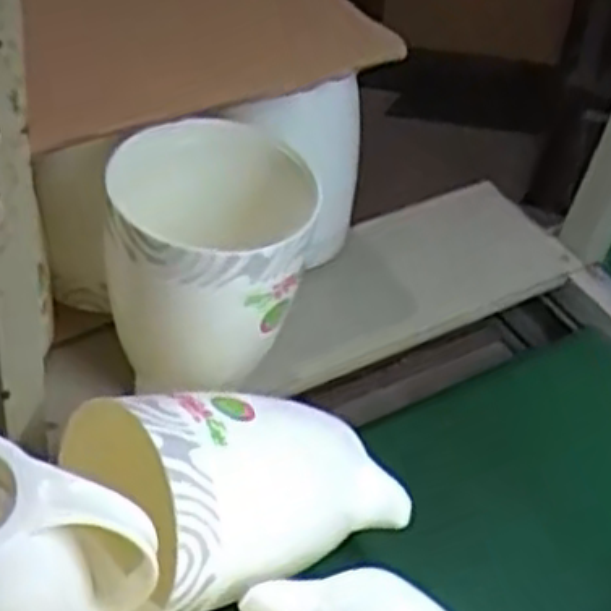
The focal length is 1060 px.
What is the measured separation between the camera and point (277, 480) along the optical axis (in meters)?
0.66

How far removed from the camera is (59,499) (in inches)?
21.47

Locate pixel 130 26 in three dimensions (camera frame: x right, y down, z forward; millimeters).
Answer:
(-155, -244, 946)

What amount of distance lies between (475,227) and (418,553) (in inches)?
13.01

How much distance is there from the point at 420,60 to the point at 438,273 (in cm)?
134.0

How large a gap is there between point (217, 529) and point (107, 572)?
0.09 meters

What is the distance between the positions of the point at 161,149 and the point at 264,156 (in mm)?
80

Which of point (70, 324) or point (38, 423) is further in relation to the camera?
point (70, 324)

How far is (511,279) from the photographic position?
997mm

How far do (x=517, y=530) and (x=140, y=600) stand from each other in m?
0.37

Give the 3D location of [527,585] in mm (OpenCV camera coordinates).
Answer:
(183, 232, 875)

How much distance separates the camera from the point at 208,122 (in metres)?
0.77

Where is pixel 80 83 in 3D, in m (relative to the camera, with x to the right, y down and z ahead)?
(-0.198, -0.194, 0.936)

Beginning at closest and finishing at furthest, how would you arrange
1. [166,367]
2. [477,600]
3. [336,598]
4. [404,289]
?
[336,598], [166,367], [477,600], [404,289]

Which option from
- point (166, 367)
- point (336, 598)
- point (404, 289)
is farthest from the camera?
point (404, 289)

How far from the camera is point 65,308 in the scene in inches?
35.24

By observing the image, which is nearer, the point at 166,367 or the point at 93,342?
the point at 166,367

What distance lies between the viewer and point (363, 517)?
0.72 meters

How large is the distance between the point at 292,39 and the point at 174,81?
118 millimetres

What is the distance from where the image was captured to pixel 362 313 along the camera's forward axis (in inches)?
35.67

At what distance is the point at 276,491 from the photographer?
2.154 feet

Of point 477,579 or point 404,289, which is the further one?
point 404,289

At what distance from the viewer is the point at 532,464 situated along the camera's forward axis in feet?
2.94
